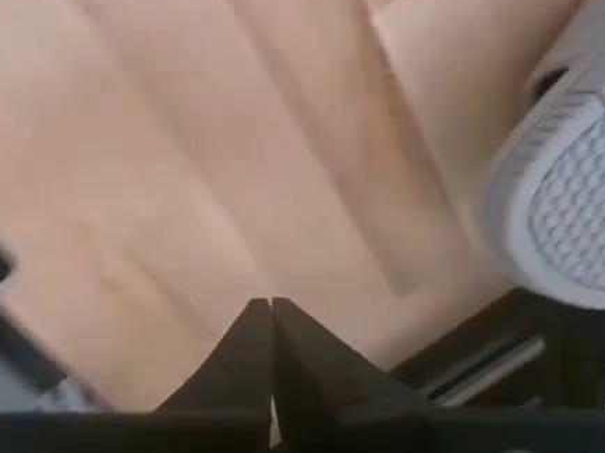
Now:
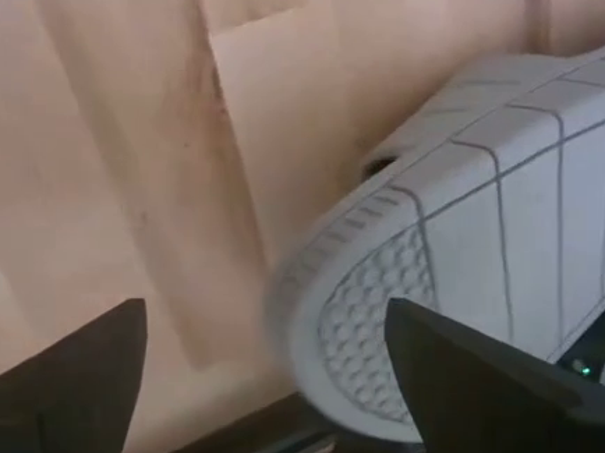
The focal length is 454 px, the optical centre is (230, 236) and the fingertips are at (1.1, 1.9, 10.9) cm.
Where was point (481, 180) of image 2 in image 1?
out of view
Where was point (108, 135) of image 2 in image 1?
[306, 119]
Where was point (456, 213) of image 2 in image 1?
out of view
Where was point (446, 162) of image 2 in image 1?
out of view
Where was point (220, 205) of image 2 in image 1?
[402, 155]
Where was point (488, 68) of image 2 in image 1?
out of view
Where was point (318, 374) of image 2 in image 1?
[536, 259]
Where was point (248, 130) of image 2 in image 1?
[417, 82]
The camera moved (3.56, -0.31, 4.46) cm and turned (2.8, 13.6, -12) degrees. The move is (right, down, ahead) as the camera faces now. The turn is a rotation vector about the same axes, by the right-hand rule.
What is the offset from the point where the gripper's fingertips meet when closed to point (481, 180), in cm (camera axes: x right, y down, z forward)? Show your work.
In image 1: out of view, so can't triangulate
Estimated depth ≈ 12.3 cm
Right of the camera = (x − centre x) × depth ÷ focal length = (481 − 230) × 12.3 ÷ 454 = 6.8 cm
Down from the camera = (y − centre y) × depth ÷ focal length = (180 − 236) × 12.3 ÷ 454 = -1.5 cm
From the fingertips = (right, down, depth) − fingertips = (6.8, -1.5, 12.3) − (1.1, 1.9, 10.9) = (5.7, -3.4, 1.4) cm
Between the fingers? no
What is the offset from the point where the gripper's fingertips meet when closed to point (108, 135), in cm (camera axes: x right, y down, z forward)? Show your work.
In image 1: (306, 119)
Lens distortion: small
Without the rotation = (306, 119) rotated by (-2.8, -13.6, 12) degrees = (218, 151)
Shift in x = 218 − 108 = 110 px
Pixels from centre = 218 − 230 = -12 px
Depth = (focal length × move right − pixels from centre × move ahead) ÷ shift = (454 × 3.56 − (-12) × 4.46) ÷ 110 = (1616.24 − (-53.52)) ÷ 110 = 1669.76 ÷ 110 = 15.2 cm
Right of the camera = (x − centre x) × depth ÷ focal length = (108 − 230) × 15.2 ÷ 454 = -4.1 cm
Down from the camera = (y − centre y) × depth ÷ focal length = (135 − 236) × 15.2 ÷ 454 = -3.4 cm
From the fingertips = (right, down, depth) − fingertips = (-4.1, -3.4, 15.2) − (1.1, 1.9, 10.9) = (-5.2, -5.3, 4.3) cm
Between the fingers? no
